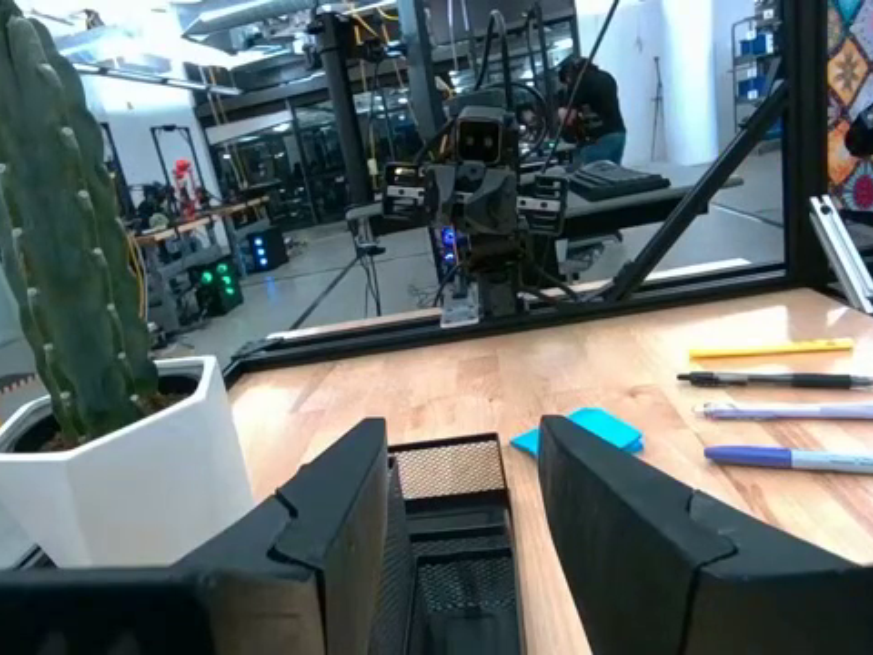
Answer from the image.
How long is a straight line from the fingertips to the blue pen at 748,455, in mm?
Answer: 368 millimeters
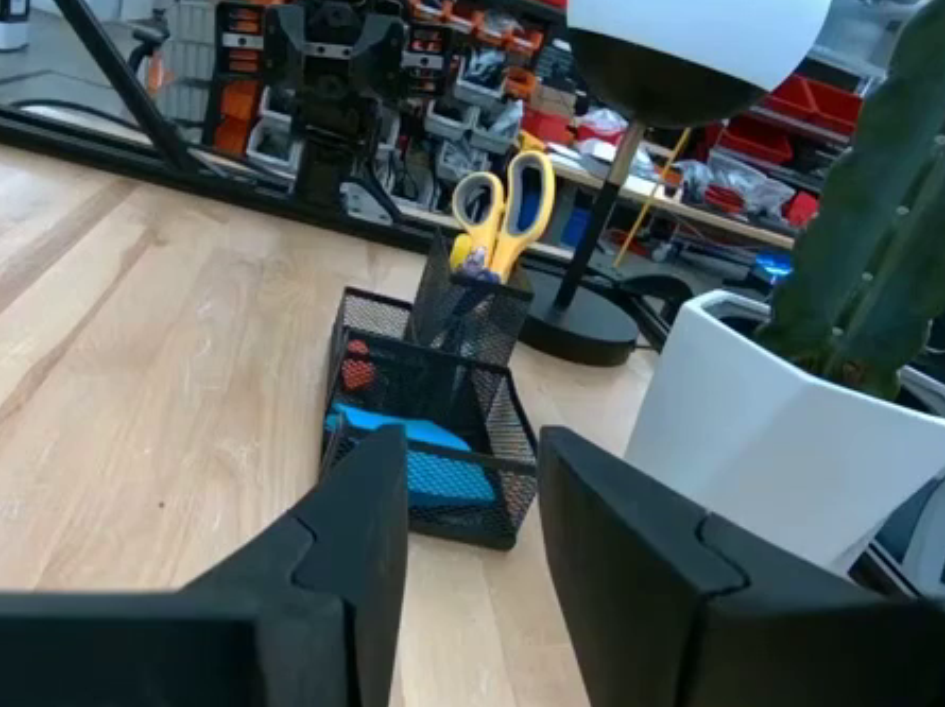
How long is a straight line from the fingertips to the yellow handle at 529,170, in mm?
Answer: 400 millimeters
